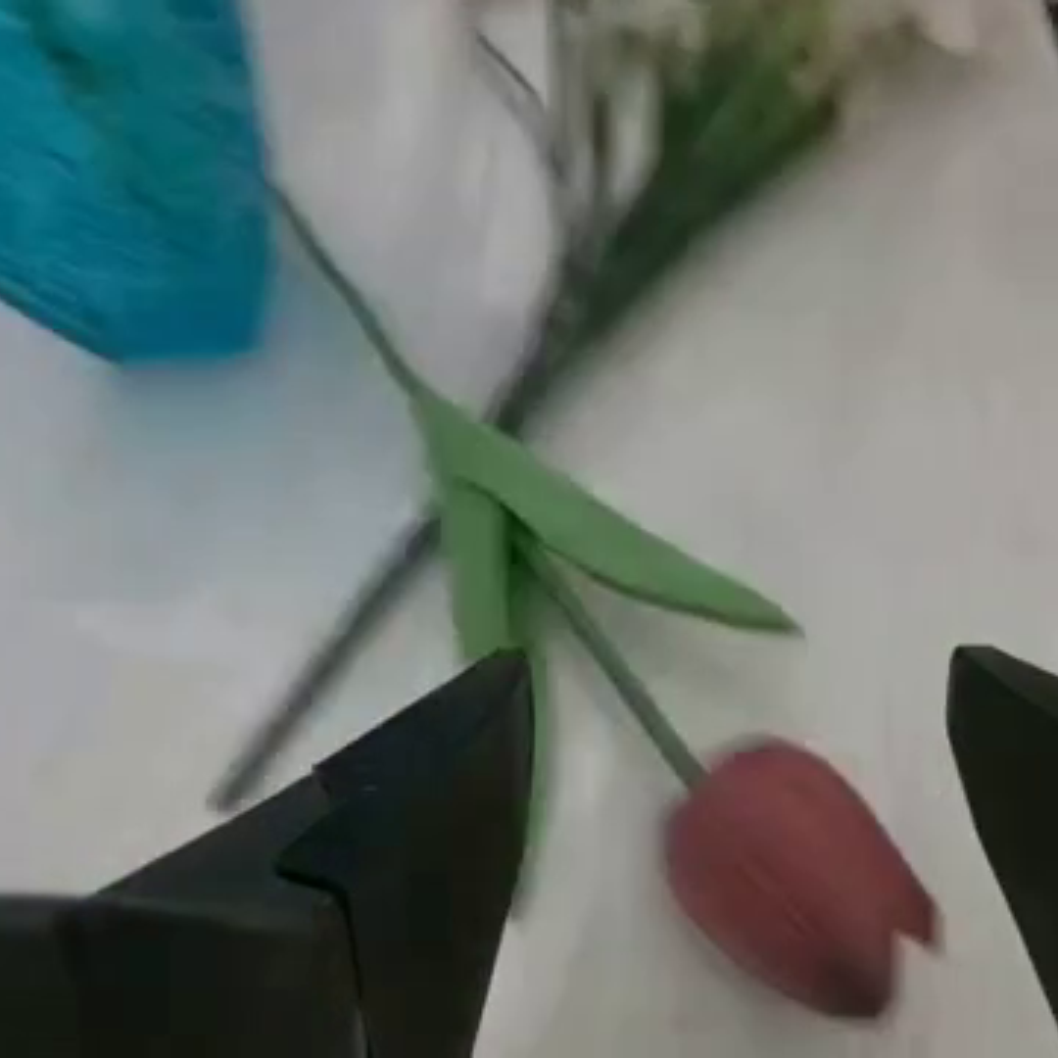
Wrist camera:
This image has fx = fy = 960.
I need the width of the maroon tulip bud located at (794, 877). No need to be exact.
4 cm
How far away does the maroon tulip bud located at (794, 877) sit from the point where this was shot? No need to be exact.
14 cm
